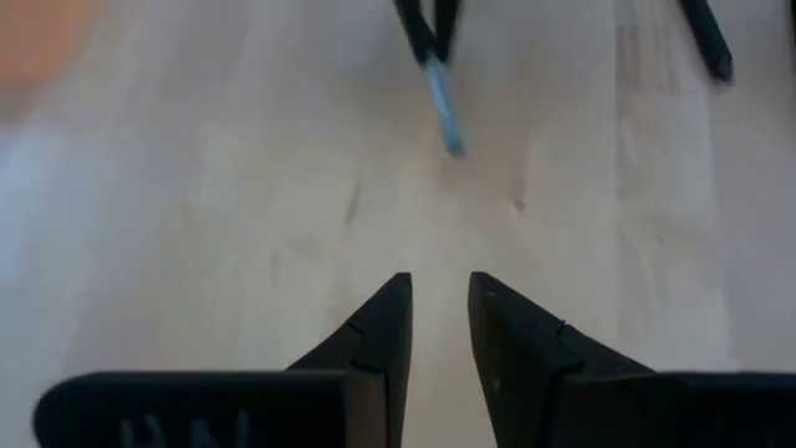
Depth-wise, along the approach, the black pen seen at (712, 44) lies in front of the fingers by 14.7 cm.
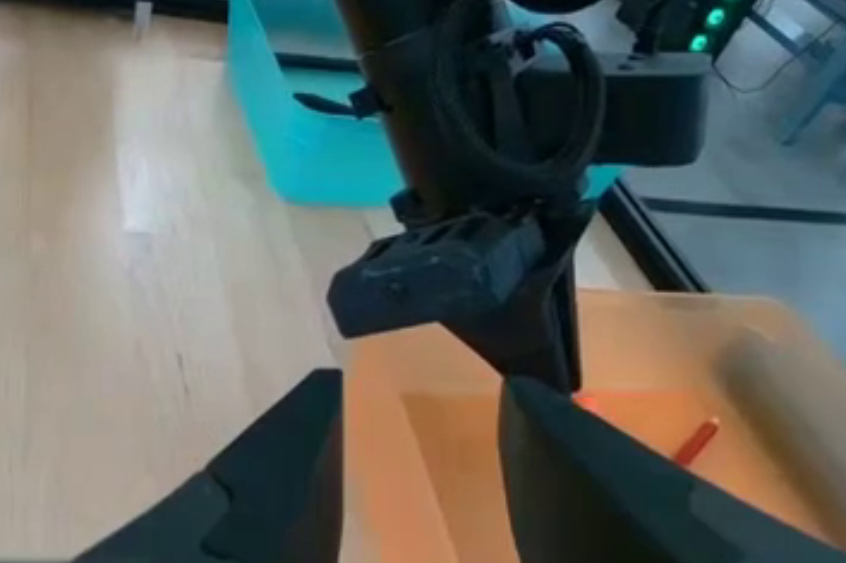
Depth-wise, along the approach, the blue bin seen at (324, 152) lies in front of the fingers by 34.4 cm.
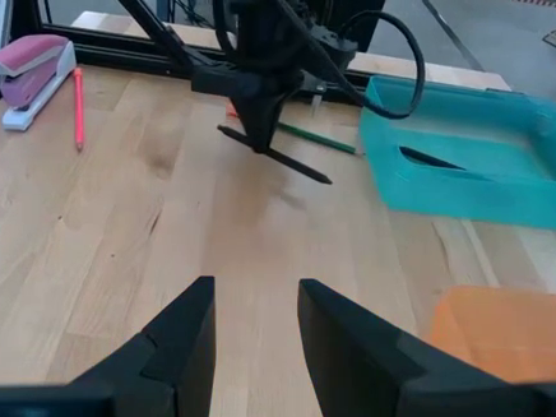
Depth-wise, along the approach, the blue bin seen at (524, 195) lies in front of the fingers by 31.2 cm.
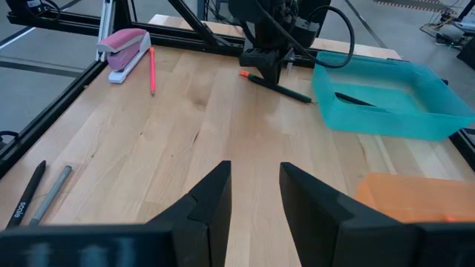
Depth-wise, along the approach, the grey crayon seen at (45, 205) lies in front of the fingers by 14.4 cm.
